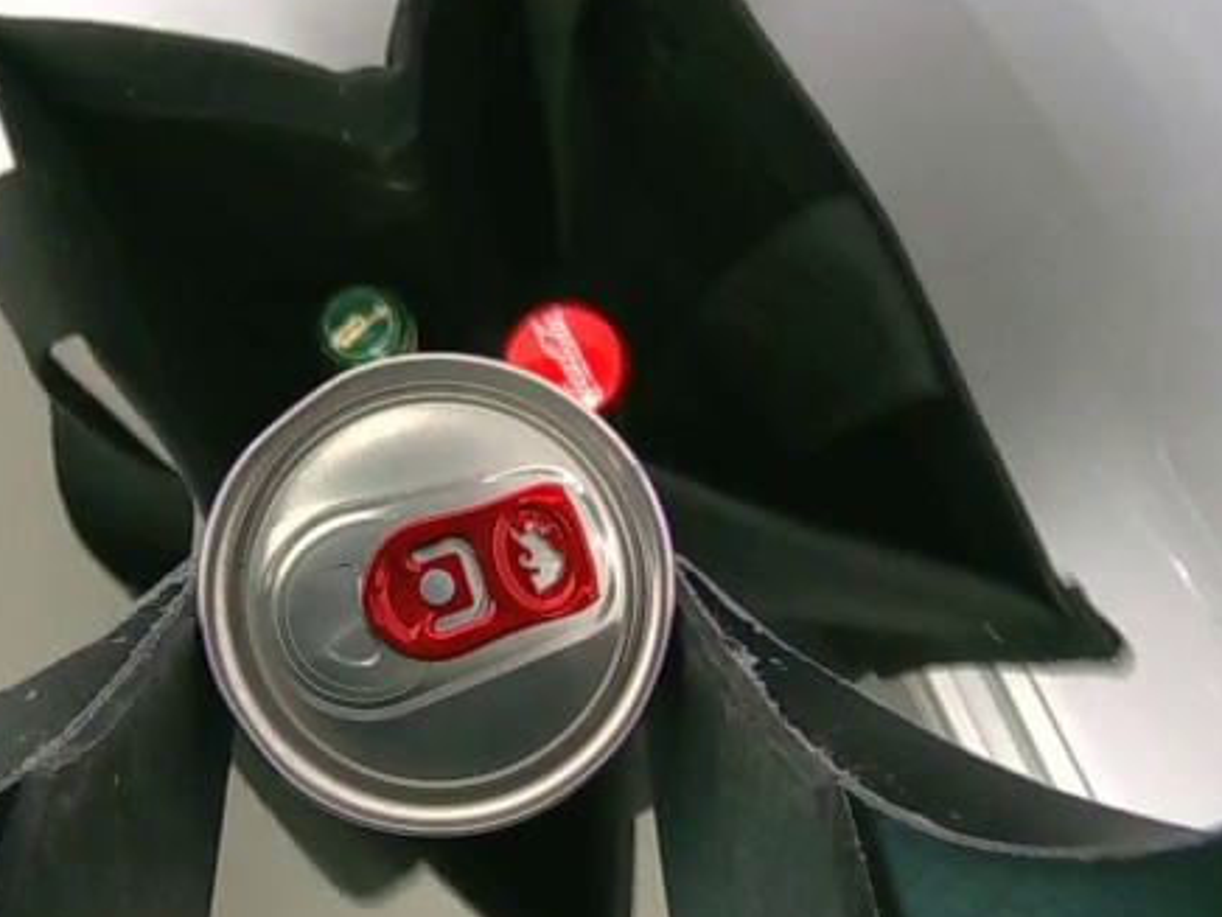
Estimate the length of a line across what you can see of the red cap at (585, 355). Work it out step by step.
True size ≈ 2.6 cm
Edge pixels: (522, 318), (626, 379)
Size in pixels = √((626 − 522)² + (379 − 318)²) = 121 px
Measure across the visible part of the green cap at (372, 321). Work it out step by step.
True size ≈ 2.5 cm
Edge pixels: (321, 334), (408, 313)
Size in pixels = √((408 − 321)² + (334 − 313)²) = 89 px
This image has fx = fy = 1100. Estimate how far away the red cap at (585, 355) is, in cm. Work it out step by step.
Distance = focal length × true size / size in pixels = 1100 × 2.6 / 121 = 23.6 cm
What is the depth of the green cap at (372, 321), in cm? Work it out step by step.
Distance = focal length × true size / size in pixels = 1100 × 2.5 / 89 = 30.9 cm
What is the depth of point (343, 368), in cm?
30.2
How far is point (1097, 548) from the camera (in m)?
0.377
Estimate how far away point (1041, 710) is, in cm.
42.9
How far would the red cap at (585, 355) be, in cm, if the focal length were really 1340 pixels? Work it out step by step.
Distance = focal length × true size / size in pixels = 1340 × 2.6 / 121 = 28.8 cm
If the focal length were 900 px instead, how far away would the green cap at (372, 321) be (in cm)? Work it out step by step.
Distance = focal length × true size / size in pixels = 900 × 2.5 / 89 = 25.3 cm
